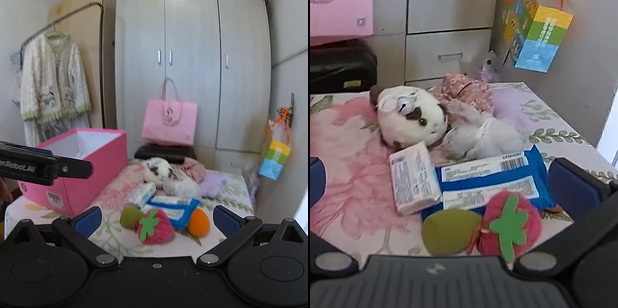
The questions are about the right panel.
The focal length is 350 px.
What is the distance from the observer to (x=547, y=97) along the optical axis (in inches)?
41.01

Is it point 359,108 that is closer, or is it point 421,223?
point 421,223

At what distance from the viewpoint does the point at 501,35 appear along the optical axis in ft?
4.045

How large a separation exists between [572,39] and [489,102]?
1.836 ft

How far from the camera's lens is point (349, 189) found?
350mm

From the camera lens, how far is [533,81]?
1103 mm

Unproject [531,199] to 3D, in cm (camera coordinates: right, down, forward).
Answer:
(6.3, 4.4, 32.4)

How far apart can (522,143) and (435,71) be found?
3.176 feet

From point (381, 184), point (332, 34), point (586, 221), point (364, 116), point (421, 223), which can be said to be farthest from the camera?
point (332, 34)

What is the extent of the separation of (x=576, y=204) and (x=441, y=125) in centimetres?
29.2

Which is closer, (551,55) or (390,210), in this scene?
(390,210)

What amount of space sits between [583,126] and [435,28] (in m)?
0.626

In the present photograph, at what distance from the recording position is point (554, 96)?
100.4 centimetres

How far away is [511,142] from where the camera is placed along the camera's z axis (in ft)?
1.246

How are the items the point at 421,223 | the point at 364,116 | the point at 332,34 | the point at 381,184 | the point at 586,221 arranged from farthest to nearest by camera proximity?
the point at 332,34, the point at 364,116, the point at 381,184, the point at 421,223, the point at 586,221

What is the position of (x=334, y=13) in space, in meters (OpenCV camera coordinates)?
(-0.355, -0.374, 0.847)

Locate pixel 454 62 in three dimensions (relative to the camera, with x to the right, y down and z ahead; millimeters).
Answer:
(-33, -349, 1298)

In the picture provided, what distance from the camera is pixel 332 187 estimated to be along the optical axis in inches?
13.62

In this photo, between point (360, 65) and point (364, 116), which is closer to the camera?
point (364, 116)

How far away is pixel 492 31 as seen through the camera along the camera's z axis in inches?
50.63

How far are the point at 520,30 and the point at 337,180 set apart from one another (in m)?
0.726

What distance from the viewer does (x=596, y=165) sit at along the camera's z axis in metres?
0.434

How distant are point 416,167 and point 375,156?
0.073m
